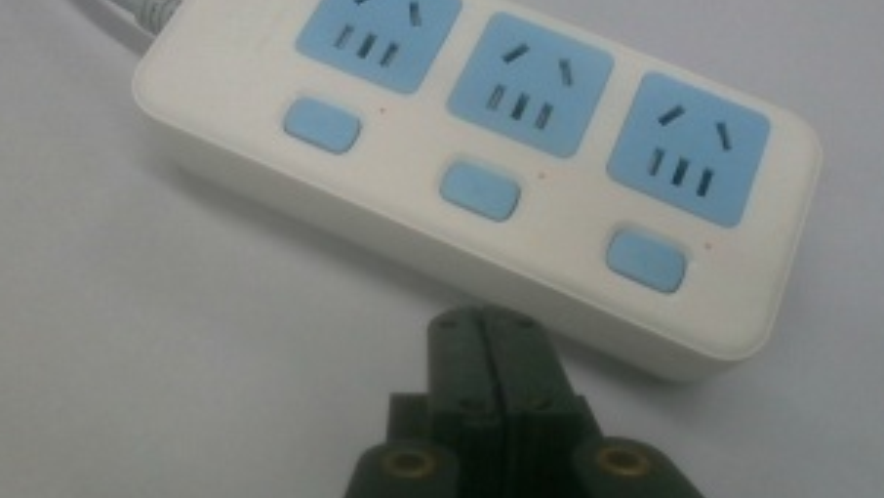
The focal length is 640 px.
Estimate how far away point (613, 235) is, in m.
0.148
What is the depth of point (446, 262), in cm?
15.5
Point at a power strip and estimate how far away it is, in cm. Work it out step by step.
Position in the image: (545, 168)
Opposite edges: (175, 17), (790, 271)
Apparent size = √((790 − 175)² + (271 − 17)²) = 665 px
Real size ≈ 16.4 cm
Depth = focal length × real size ÷ apparent size = 640 × 16.4 ÷ 665 = 15.8 cm
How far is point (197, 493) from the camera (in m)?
0.158
